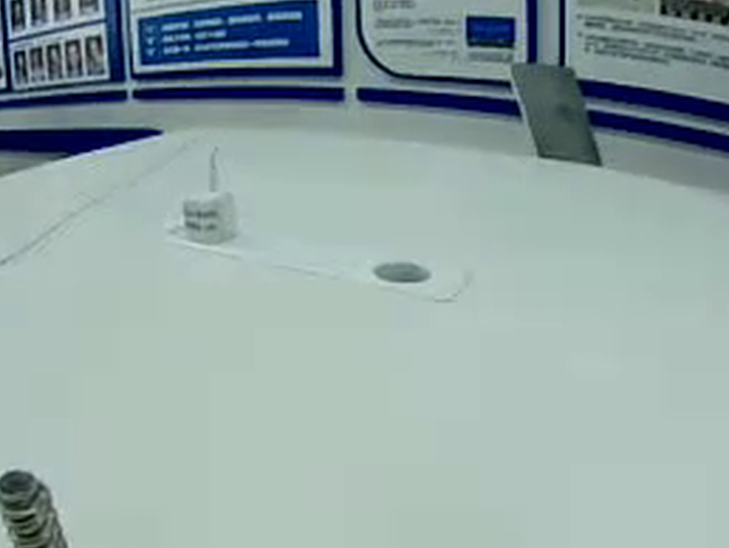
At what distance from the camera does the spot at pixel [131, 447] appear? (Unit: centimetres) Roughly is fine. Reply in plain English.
Seen from the camera, the spot at pixel [131, 447] lies at a depth of 23 cm.
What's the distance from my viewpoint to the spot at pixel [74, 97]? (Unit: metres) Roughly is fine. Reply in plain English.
The spot at pixel [74, 97] has a depth from the camera of 2.99 m.
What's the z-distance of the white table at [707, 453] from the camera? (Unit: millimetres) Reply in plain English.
The white table at [707, 453] sits 240 mm from the camera.
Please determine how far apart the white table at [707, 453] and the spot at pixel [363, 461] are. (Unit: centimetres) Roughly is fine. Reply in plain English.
Measured point to point, the white table at [707, 453] and the spot at pixel [363, 461] are 17 cm apart.
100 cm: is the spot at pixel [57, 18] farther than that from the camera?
yes
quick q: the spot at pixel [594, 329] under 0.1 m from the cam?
no
